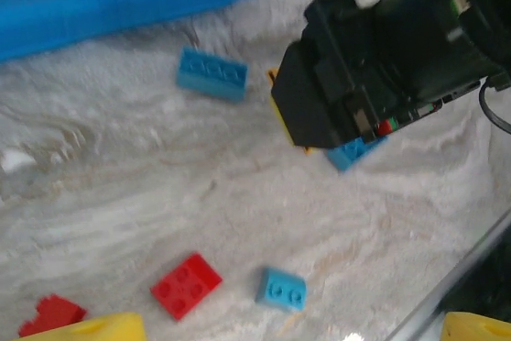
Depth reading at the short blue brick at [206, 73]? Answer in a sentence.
From the lens, the short blue brick at [206, 73] is about 13.1 in away.

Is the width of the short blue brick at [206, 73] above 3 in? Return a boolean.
False

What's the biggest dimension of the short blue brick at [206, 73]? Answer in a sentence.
The length of the short blue brick at [206, 73] is about 2.5 in.

